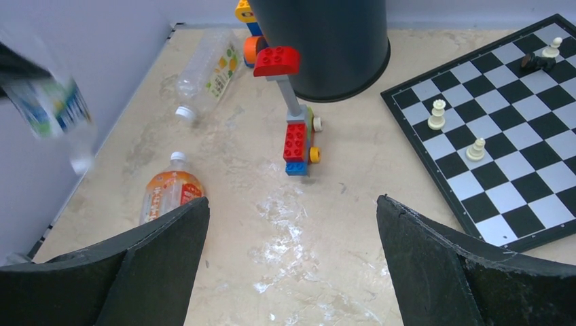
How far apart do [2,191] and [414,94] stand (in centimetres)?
86.2

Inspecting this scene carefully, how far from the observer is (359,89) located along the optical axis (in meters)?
0.562

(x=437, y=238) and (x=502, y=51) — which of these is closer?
(x=437, y=238)

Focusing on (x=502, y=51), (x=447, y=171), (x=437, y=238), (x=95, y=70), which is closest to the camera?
(x=437, y=238)

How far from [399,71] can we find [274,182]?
31.8 cm

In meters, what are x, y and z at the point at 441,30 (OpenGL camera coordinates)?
(0.291, 0.267, -0.572)

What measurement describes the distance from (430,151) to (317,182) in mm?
189

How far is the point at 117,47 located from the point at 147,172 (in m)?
0.388

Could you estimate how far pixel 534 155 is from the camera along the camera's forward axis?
0.407 meters

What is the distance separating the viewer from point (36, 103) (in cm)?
35.9

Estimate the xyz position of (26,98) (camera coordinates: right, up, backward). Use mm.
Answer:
(-324, 83, -354)

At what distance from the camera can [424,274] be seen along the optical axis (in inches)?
3.78

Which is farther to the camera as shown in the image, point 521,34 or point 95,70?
point 95,70

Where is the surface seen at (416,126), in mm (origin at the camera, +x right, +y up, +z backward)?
(202, 66, -481)

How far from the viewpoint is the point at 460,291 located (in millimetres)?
75

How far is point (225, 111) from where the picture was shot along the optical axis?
65.8 centimetres

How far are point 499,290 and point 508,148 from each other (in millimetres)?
452

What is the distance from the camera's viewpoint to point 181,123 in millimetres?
687

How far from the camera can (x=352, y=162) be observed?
0.512 m

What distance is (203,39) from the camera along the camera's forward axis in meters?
0.675

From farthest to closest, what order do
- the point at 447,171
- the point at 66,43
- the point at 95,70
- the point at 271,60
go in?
the point at 95,70
the point at 66,43
the point at 447,171
the point at 271,60

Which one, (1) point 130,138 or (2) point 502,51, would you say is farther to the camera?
(1) point 130,138

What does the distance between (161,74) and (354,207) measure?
0.642 metres
